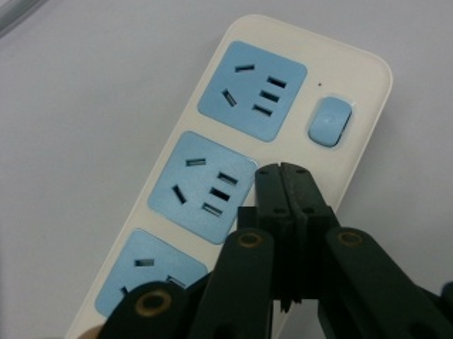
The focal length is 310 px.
> How long is the blue switch, as best you can tell in cm? Digits only.
1.8
> How wide does the hand have to open to take the blue switch in cm? Digits only.
1.2
> Tell me how far into the scene the blue switch sits, measured from the camera. Measure in cm. Digits only.
11.4
